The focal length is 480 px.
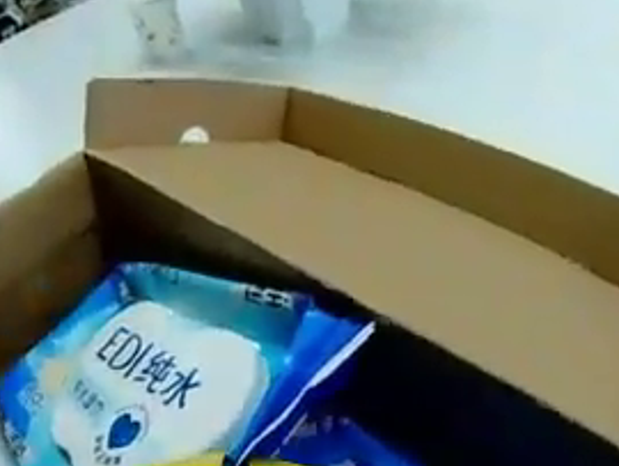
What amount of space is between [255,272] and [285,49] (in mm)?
467

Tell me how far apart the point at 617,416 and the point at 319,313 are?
0.089m

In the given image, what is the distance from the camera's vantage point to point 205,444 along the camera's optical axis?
0.394 ft

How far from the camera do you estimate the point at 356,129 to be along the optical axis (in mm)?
303

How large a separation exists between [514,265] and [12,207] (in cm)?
23.4

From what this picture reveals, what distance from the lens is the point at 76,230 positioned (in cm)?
23.8

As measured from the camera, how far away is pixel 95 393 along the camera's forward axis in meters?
0.142

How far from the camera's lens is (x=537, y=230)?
0.782ft

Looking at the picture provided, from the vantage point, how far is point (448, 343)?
0.383ft

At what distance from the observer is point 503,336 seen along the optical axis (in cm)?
12.7

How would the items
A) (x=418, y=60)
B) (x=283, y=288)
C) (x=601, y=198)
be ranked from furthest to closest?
(x=418, y=60) → (x=601, y=198) → (x=283, y=288)

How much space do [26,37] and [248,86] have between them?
3.939 feet

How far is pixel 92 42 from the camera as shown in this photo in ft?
2.701

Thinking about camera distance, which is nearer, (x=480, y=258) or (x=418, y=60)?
(x=480, y=258)

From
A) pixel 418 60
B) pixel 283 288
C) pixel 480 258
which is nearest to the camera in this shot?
pixel 283 288

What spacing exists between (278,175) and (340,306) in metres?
0.121

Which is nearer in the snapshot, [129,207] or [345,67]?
[129,207]

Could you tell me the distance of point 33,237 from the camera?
0.718ft

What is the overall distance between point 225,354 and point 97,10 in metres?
1.317

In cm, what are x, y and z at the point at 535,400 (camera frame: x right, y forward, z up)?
(5.4, 10.1, -3.9)

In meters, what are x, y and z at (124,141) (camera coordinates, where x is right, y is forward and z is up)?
(-0.100, 0.248, 0.051)

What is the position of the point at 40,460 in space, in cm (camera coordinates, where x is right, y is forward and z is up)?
(-9.7, 14.6, -8.6)

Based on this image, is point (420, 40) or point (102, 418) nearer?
point (102, 418)
